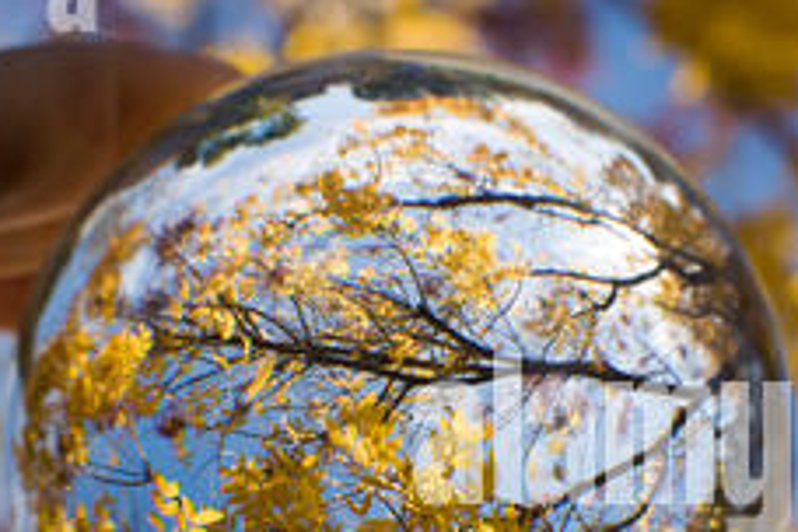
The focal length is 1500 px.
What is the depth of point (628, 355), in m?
0.153
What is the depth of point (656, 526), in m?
0.156
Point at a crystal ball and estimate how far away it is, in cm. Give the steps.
Position in the image: (397, 439)
Edge pixels: (12, 488), (782, 390)
Span in pixels = √((782 − 12)² + (488 − 390)²) = 776 px
Actual span ≈ 8.0 cm
Distance from the camera = focal length × actual span ÷ span in pixels = 1500 × 8.0 ÷ 776 = 15.5 cm
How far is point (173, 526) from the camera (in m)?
0.151
